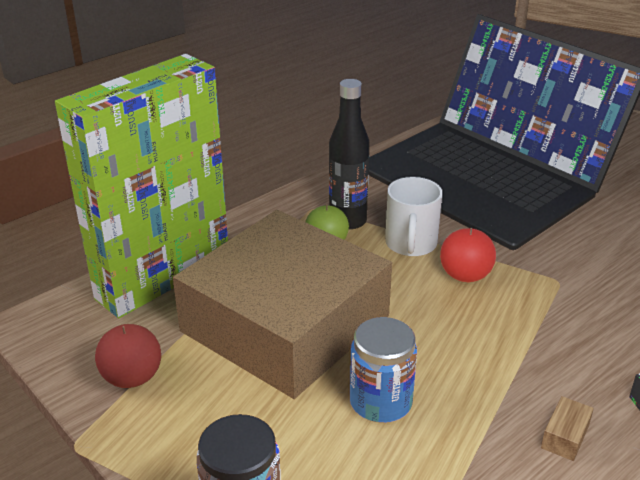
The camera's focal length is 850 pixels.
[request] Let me know the depth of the mug located at 410,220.
[reply] around 119.8 centimetres
[request] Let me know the depth of the box located at 282,300.
[reply] around 102.8 centimetres
[request] Let me know the depth of the point at 187,154.
[reply] around 110.8 centimetres
[request] Let me know the depth of the point at 110,347.
[reply] around 99.8 centimetres
[request] Let me know the depth of the jar located at 383,369.
[reply] around 93.7 centimetres
[request] Let me know the depth of the point at 538,87.
[reply] around 144.1 centimetres
[request] From this vantage point, how far off is the point at 293,429?
[reply] around 98.2 centimetres
